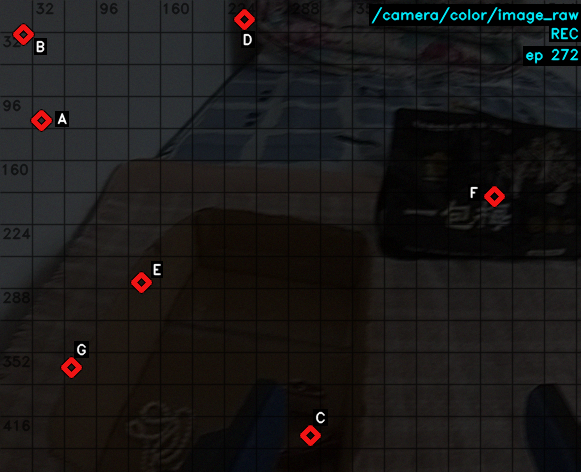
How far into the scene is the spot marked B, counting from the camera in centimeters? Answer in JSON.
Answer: {"estimate_cm": 37.0}
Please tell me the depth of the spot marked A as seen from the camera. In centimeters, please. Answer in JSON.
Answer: {"estimate_cm": 43.0}
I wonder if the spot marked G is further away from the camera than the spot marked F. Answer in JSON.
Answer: {"estimate": false}
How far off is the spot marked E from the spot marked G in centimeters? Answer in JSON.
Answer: {"estimate_cm": 9.3}
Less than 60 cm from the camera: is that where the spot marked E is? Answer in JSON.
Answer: {"estimate": true}
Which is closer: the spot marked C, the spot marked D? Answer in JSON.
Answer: {"estimate": "spot marked C"}
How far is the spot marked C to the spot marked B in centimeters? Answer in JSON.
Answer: {"estimate_cm": 41.9}
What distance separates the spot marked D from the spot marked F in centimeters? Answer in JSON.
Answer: {"estimate_cm": 102.9}
